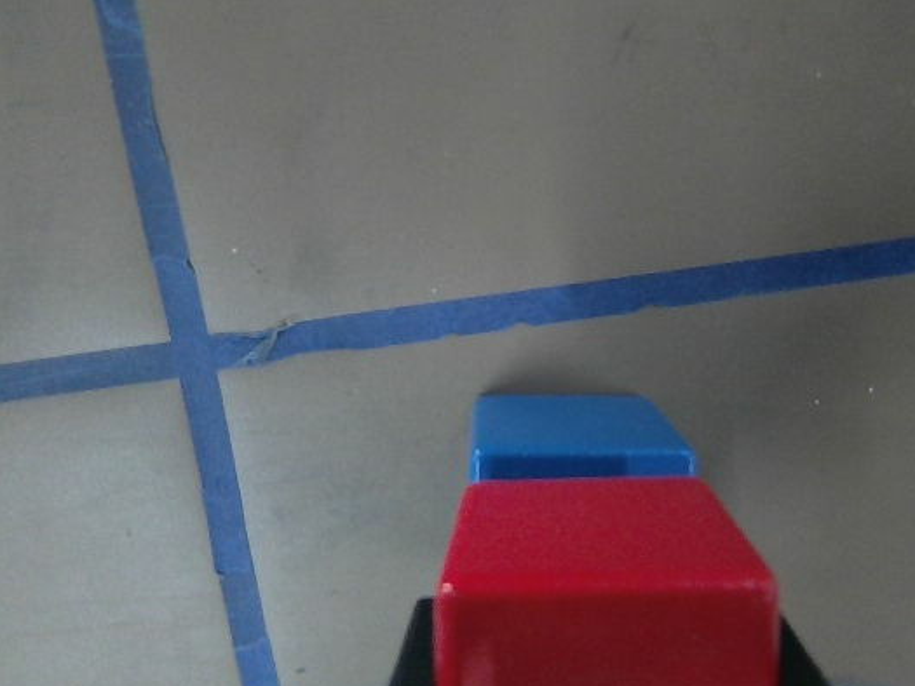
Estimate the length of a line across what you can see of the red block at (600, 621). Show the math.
Actual size: about 5.1 cm
Edges: (434, 621), (778, 621)
Apparent size = 778 - 434 = 344 px
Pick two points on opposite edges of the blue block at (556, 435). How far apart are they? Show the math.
Actual size: about 4.8 cm
Edges: (473, 438), (677, 432)
Apparent size = sqrt((677 - 473)^2 + (438 - 432)^2) = 204 px
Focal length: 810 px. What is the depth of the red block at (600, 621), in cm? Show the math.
Distance = focal length * actual size / apparent size = 810 * 5.1 / 344 = 12.0 cm
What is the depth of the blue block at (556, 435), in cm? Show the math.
Distance = focal length * actual size / apparent size = 810 * 4.8 / 204 = 19.1 cm
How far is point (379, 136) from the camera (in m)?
0.206
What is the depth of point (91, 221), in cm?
20.6
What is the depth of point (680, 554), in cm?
12.9
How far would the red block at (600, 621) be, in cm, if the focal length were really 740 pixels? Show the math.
Distance = focal length * actual size / apparent size = 740 * 5.1 / 344 = 11.0 cm
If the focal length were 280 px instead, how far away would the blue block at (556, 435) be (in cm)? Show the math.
Distance = focal length * actual size / apparent size = 280 * 4.8 / 204 = 6.6 cm
